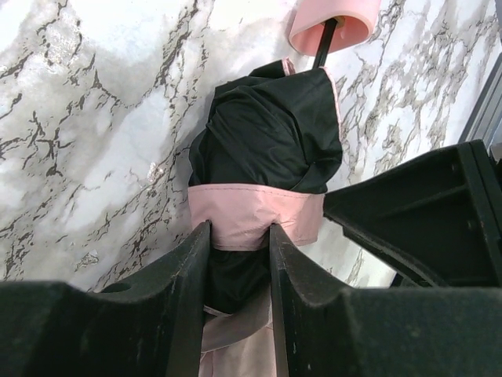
Q1. what's the side-to-side gap from the fingers to the thin dark shaft at pixel (330, 25)
Round it. Write numbers in words.
A1. five centimetres to the right

Q2. How far ahead of the fingertips, along the gripper's axis, is the pale pink fabric compact umbrella at pixel (265, 155)? Round it. Write numbers in words.
A2. two centimetres

Q3. Does the pale pink fabric compact umbrella at pixel (265, 155) lie left or right of the jaws?
A3. right

Q4. Depth reading at the thin dark shaft at pixel (330, 25)? Round it. Write numbers in words.
A4. seventeen centimetres

